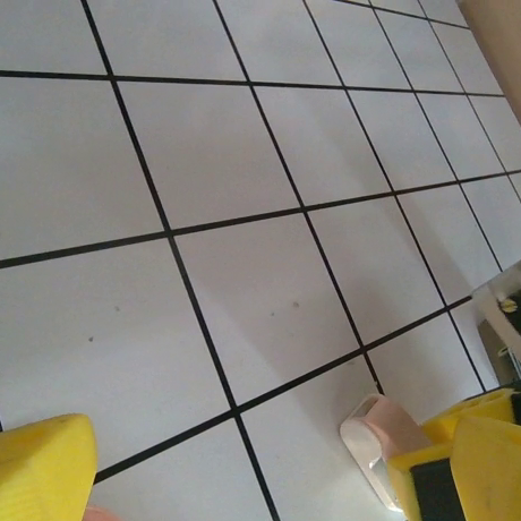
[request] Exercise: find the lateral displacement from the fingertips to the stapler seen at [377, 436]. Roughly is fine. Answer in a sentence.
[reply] The left/right gap between the gripper fingers and the stapler seen at [377, 436] measures 56 millimeters right.
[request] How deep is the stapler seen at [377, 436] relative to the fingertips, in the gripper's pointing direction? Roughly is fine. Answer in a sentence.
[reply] The approach-axis offset between the TCP and the stapler seen at [377, 436] is 104 millimeters.
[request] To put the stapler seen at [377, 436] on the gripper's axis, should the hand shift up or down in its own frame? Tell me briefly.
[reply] The gripper should go down.
